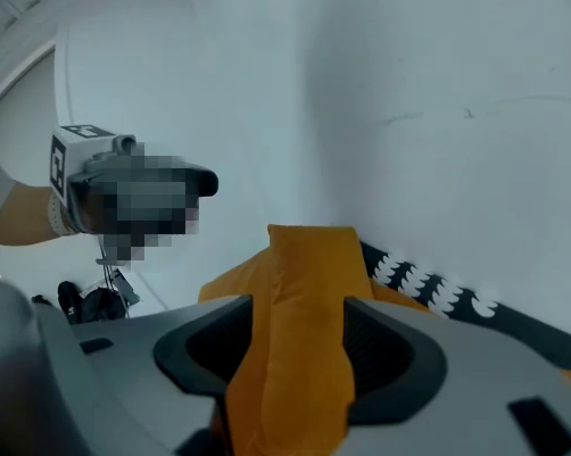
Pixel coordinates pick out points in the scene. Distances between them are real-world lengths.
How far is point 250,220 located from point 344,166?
0.705 m

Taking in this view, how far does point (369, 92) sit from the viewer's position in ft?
0.736

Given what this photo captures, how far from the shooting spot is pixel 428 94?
0.494ft

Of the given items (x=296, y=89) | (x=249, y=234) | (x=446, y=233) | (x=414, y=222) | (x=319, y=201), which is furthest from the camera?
(x=249, y=234)

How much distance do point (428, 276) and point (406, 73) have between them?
34.8cm

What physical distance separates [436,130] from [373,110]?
11.3 centimetres

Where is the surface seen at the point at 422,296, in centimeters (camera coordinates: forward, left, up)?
(25.3, -24.8, -12.9)

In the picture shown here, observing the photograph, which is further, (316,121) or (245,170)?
(245,170)

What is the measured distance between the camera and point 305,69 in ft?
1.001

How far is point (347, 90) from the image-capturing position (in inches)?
10.07

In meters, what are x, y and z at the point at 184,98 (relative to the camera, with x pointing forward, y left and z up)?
(0.583, 0.455, 0.567)

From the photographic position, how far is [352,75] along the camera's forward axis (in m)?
0.229

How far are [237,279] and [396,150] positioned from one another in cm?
43.8

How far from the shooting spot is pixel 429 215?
0.786 feet

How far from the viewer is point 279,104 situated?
456mm

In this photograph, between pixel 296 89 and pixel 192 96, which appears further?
pixel 192 96

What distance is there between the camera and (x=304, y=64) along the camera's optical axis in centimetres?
29.6
